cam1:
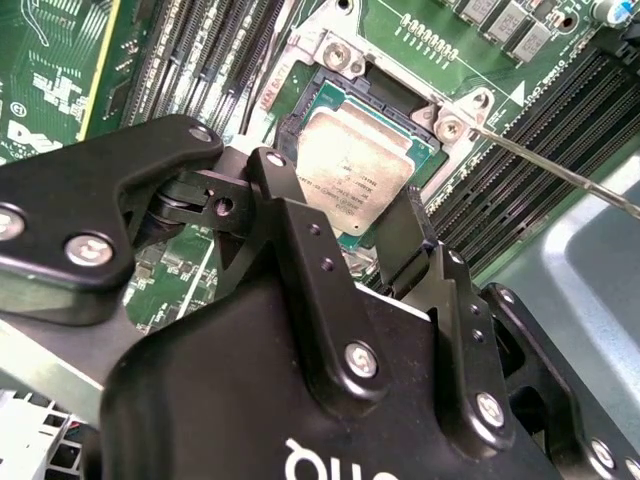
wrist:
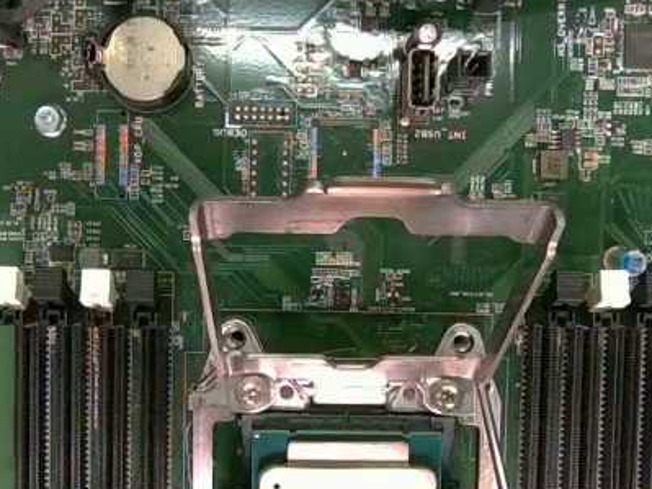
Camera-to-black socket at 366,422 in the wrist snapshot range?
16cm
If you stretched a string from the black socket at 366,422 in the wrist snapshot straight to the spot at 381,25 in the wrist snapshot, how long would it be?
10cm
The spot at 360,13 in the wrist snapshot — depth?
17cm
